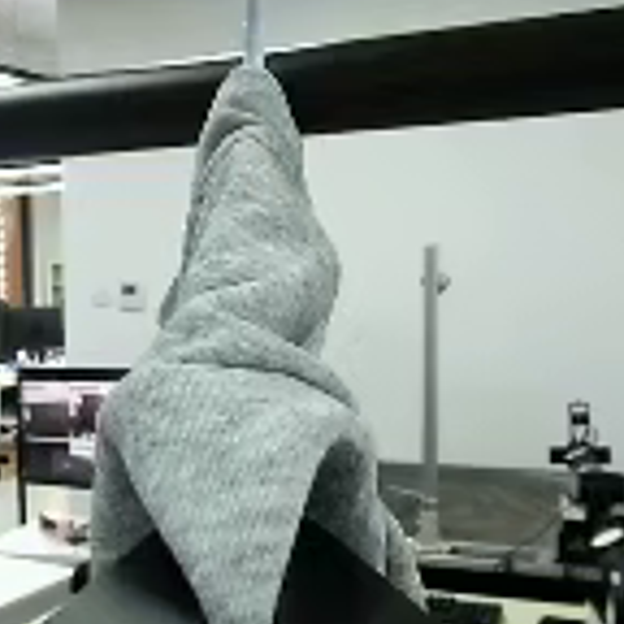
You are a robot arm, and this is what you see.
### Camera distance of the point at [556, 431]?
It's roughly 2.82 metres from the lens.

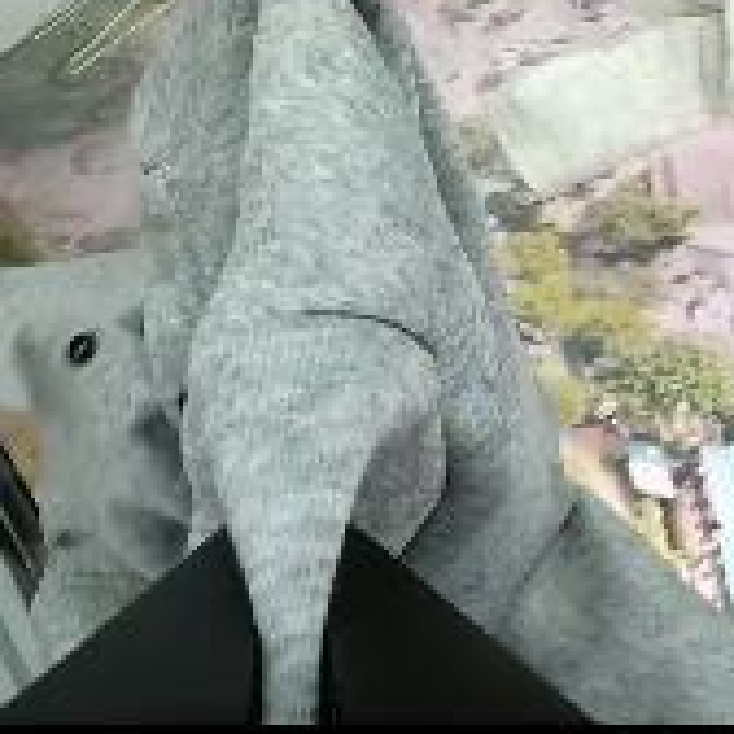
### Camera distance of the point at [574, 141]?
It's roughly 0.63 metres from the lens.

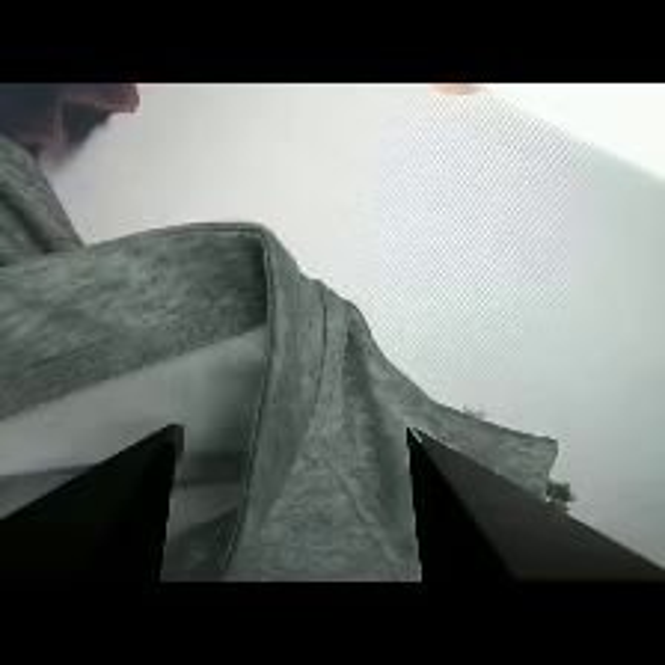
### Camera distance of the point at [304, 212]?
It's roughly 0.30 metres from the lens.

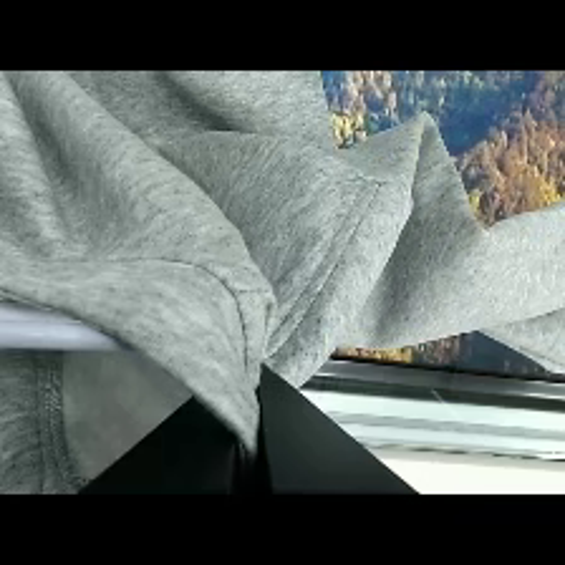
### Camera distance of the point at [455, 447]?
It's roughly 0.41 metres from the lens.

